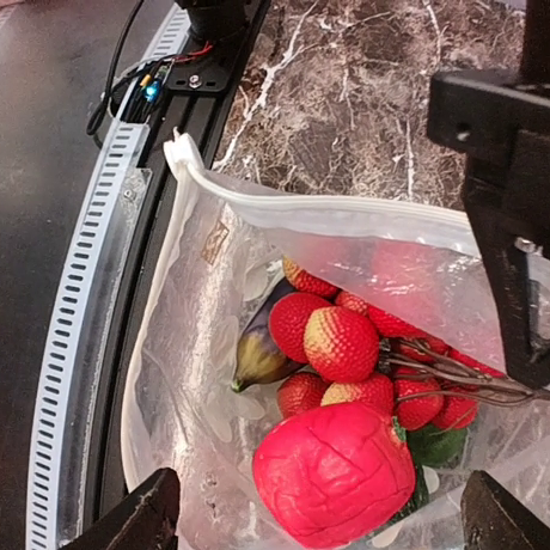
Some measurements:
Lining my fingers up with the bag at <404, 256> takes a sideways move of 1 in to the right.
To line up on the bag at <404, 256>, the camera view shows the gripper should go up.
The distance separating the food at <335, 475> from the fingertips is 2 in.
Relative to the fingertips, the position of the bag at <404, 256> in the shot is higher.
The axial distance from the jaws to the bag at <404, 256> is 2 in.
